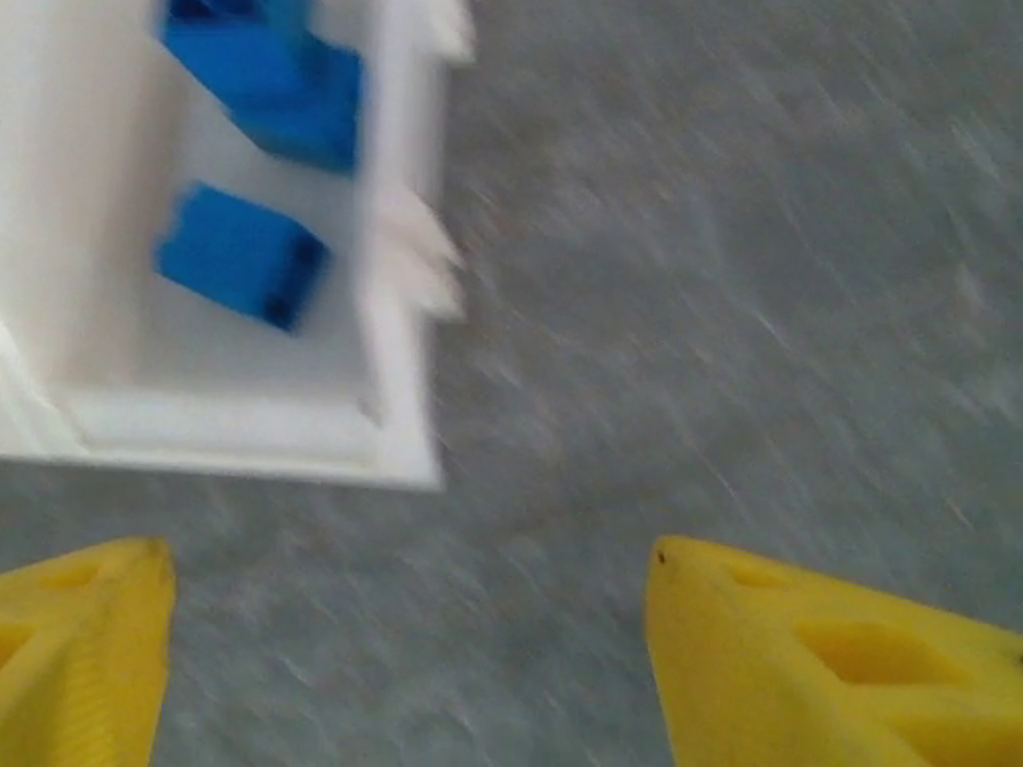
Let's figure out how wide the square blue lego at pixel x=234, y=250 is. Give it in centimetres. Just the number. 3.2
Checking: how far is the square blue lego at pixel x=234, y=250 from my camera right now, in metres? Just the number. 0.234
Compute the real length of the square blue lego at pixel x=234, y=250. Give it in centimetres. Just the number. 4.8
